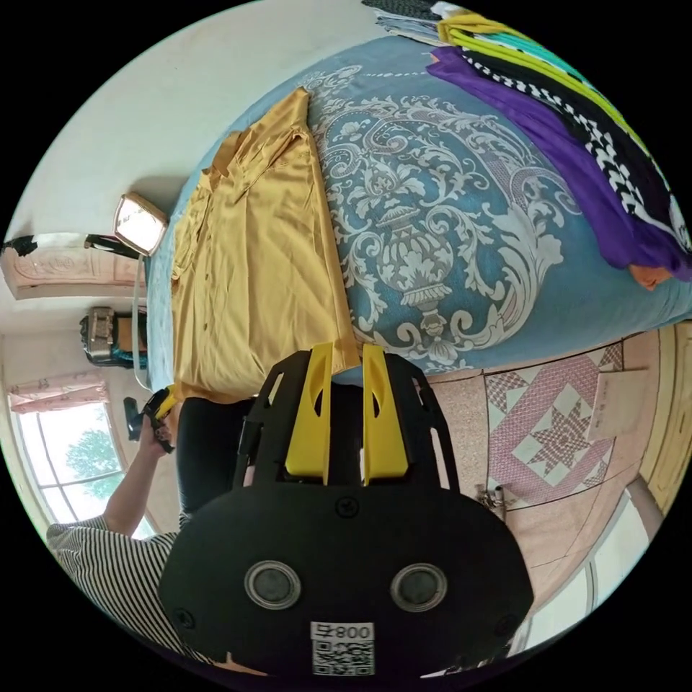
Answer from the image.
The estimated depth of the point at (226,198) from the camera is 36.7 centimeters.
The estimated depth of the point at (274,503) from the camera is 4.4 centimeters.
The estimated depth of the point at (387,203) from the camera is 18.9 centimeters.
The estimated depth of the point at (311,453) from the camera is 6.4 centimeters.
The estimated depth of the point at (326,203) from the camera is 22.6 centimeters.
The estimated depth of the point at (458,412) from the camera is 69.8 centimeters.
